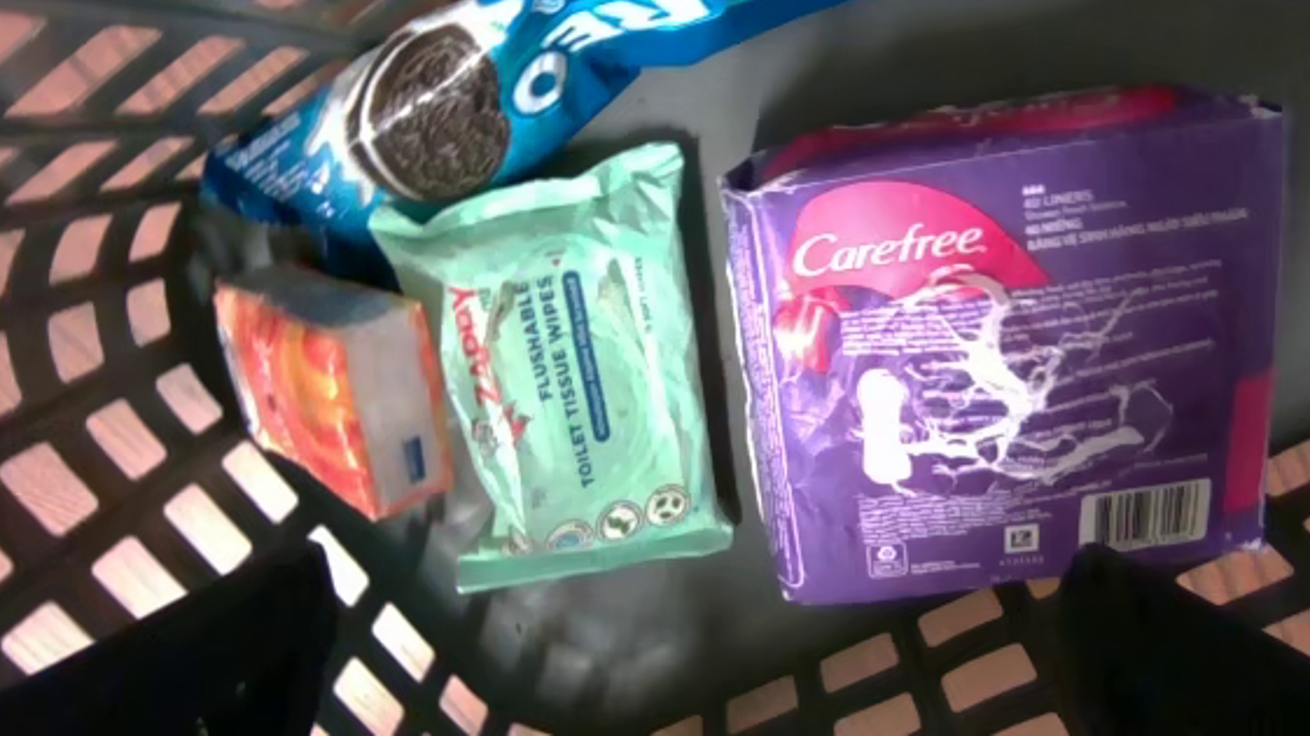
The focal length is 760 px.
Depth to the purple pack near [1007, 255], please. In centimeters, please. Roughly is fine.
17 cm
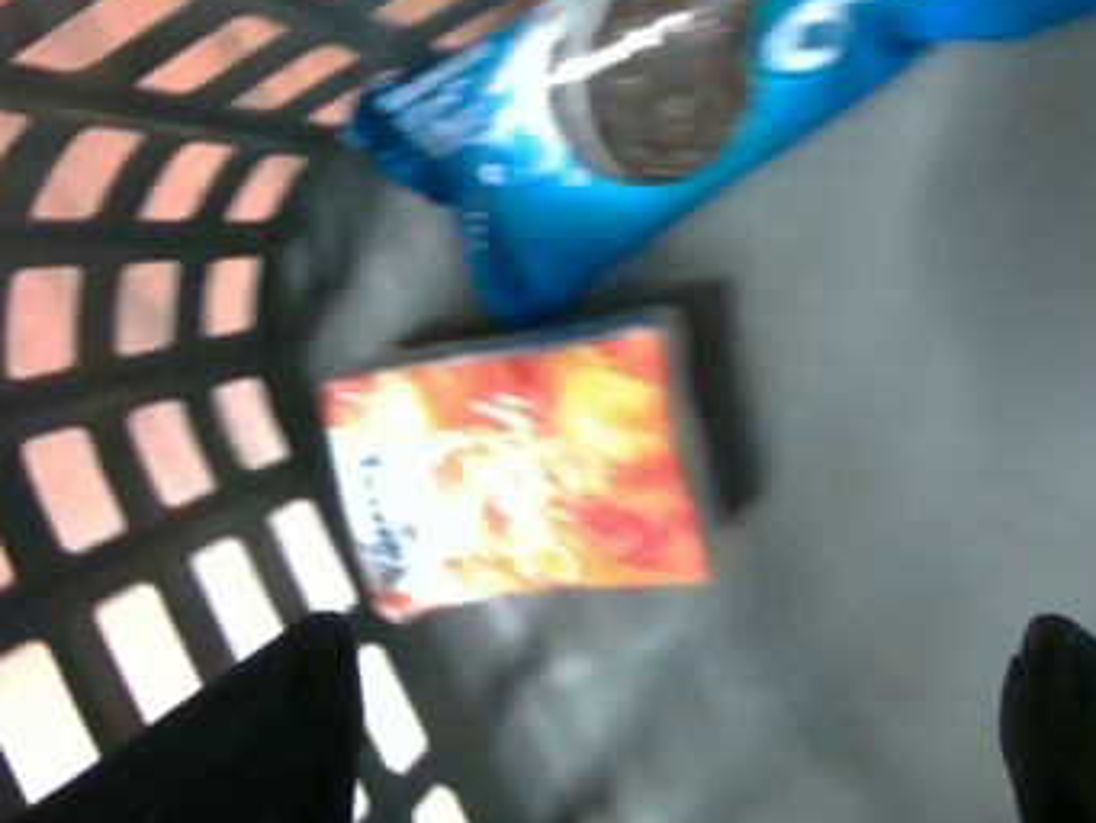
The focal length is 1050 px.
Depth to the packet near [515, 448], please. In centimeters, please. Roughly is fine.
20 cm
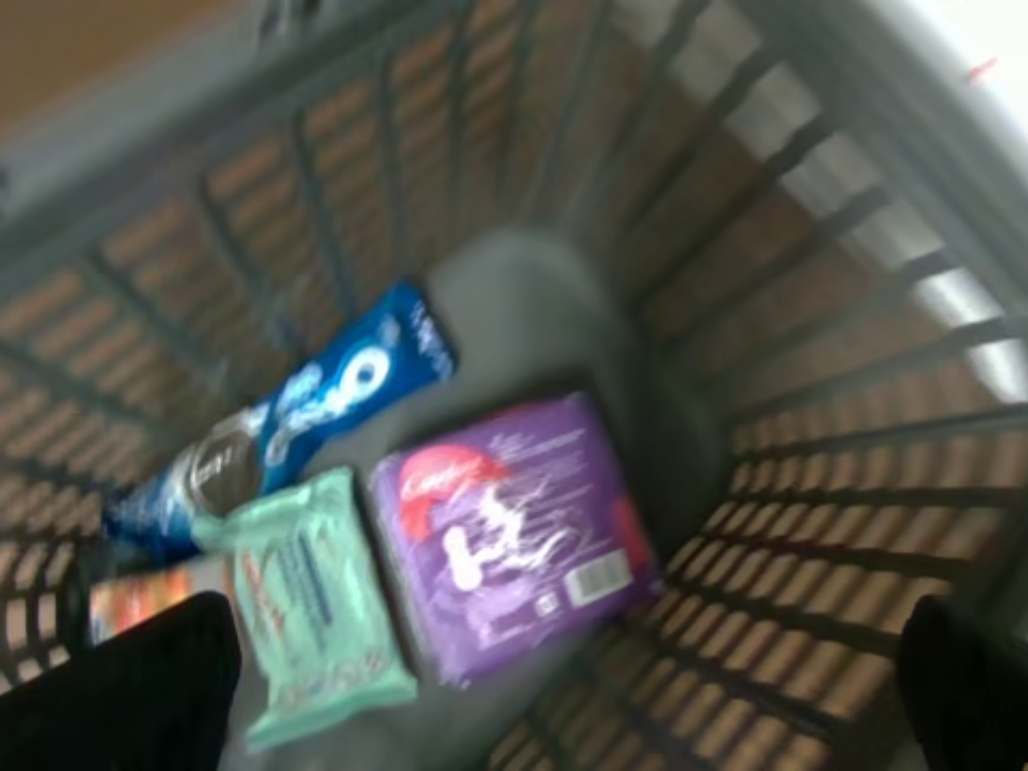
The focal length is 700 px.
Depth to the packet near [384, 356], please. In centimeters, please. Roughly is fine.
39 cm
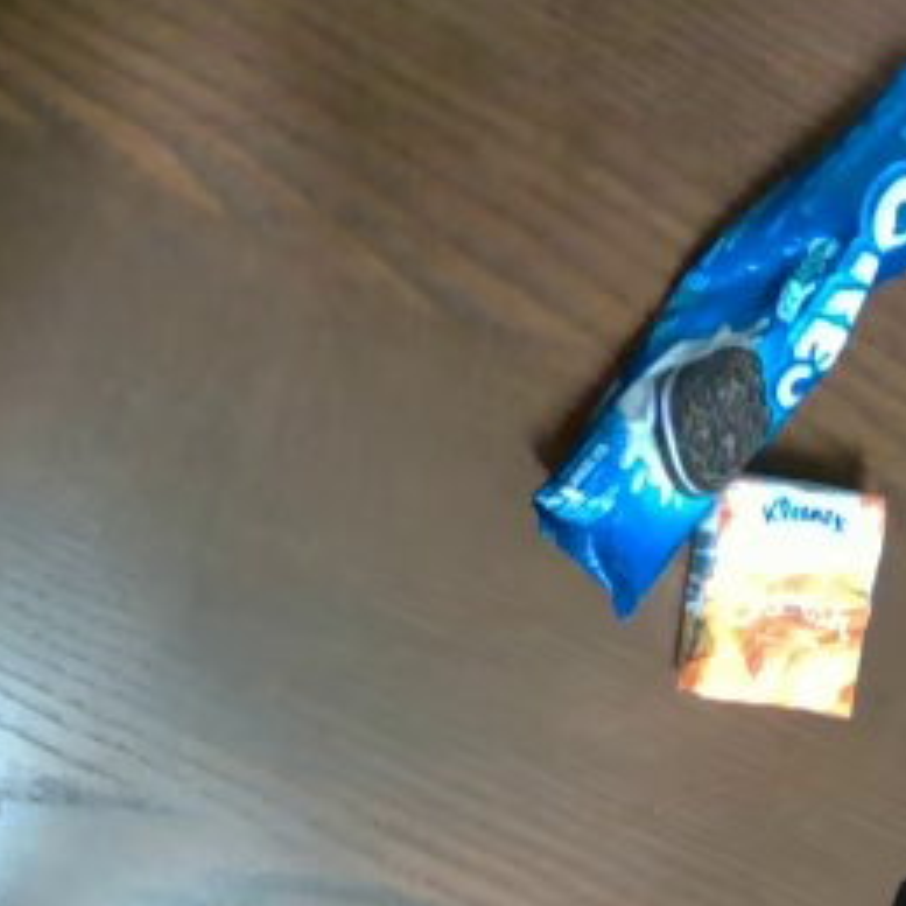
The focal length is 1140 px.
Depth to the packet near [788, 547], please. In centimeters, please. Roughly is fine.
36 cm
